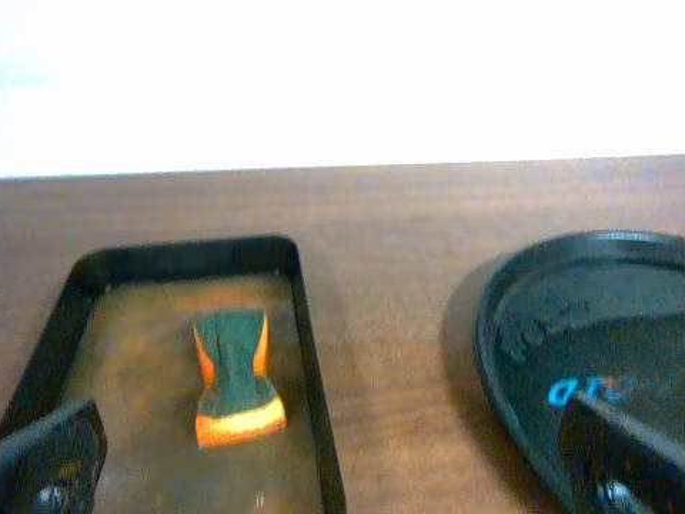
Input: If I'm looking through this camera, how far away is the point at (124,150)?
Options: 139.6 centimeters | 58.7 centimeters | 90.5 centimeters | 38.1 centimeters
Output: 58.7 centimeters
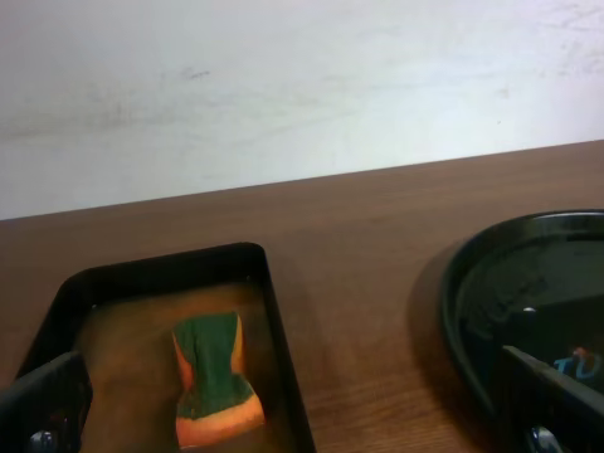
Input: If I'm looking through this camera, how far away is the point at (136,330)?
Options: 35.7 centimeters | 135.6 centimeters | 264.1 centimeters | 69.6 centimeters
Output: 35.7 centimeters
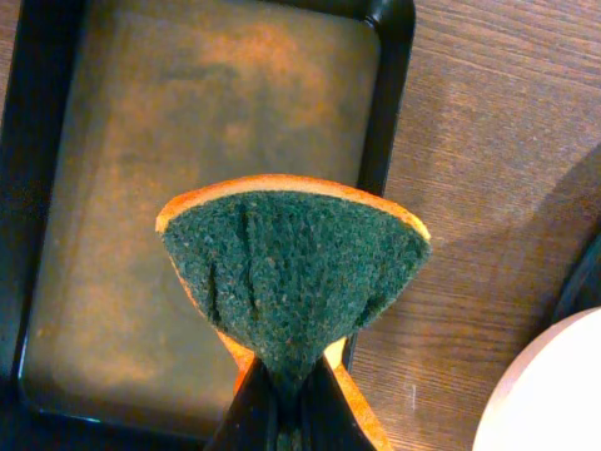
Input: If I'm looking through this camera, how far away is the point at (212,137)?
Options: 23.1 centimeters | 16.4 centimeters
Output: 23.1 centimeters
